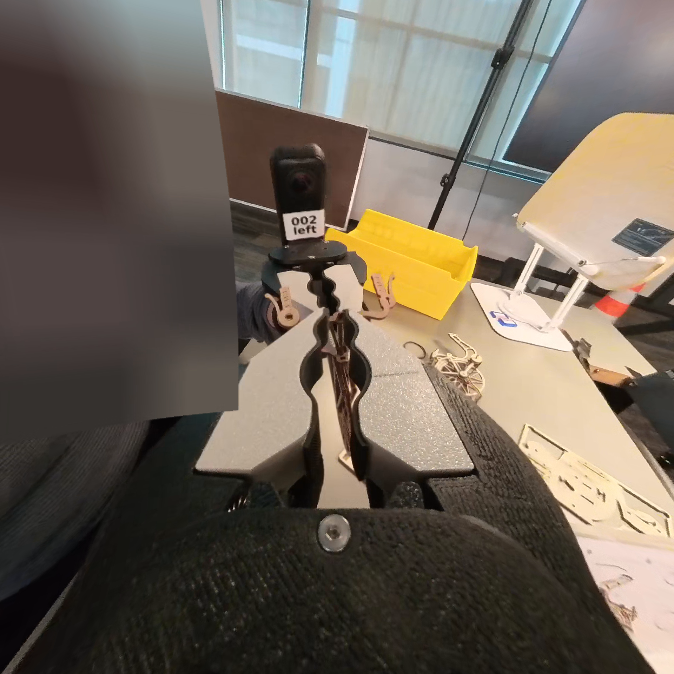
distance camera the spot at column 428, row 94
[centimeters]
From where the picture was taken, the spot at column 428, row 94 is about 227 centimeters away.
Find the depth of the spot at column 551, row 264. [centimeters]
The spot at column 551, row 264 appears at a camera distance of 249 centimeters.
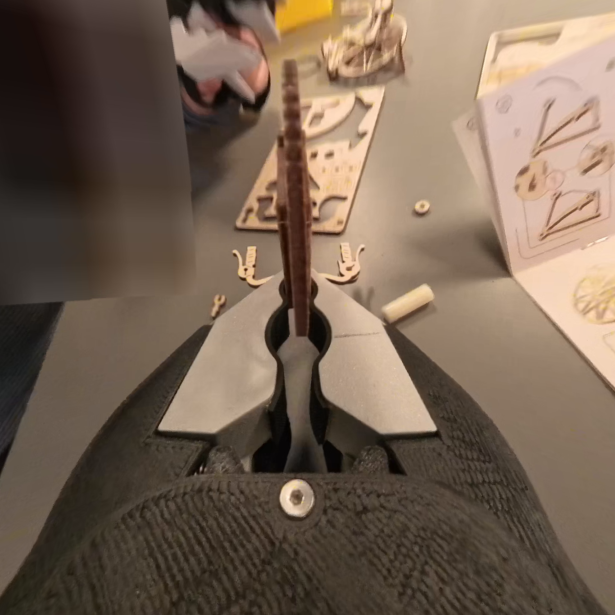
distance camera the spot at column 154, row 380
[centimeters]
From where the picture was taken, the spot at column 154, row 380 is about 8 centimeters away.
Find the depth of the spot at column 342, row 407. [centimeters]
The spot at column 342, row 407 appears at a camera distance of 7 centimeters.
